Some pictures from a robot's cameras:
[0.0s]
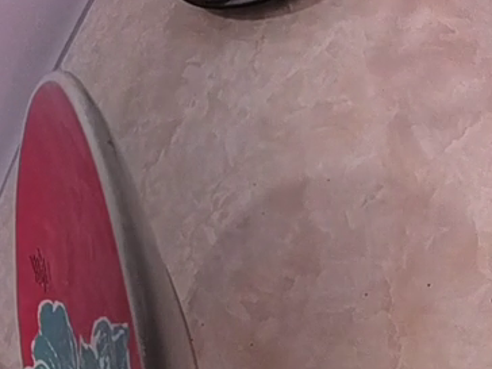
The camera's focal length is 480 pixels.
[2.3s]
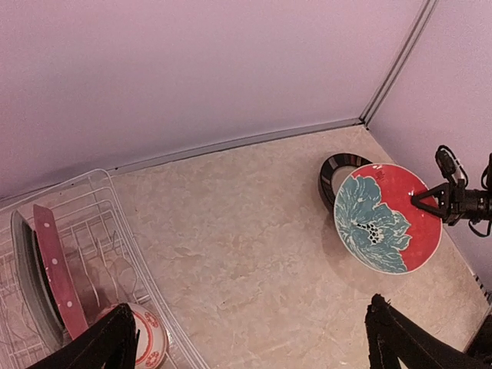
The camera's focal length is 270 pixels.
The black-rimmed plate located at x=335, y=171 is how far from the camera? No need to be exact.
About 63 centimetres.
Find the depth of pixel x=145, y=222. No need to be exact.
Approximately 47 centimetres.
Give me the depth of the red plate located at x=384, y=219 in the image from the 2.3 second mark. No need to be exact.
It's about 45 centimetres away.
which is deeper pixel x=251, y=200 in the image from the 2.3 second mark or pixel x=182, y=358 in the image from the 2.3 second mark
That's pixel x=251, y=200 in the image from the 2.3 second mark.
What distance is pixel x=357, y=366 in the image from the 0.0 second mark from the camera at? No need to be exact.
That's 26 centimetres.
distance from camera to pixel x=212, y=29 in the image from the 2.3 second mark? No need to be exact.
Around 40 centimetres.
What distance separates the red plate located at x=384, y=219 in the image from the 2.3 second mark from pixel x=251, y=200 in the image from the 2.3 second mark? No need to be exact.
Close to 26 centimetres.
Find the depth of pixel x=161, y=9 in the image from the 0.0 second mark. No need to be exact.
I'd say 44 centimetres.
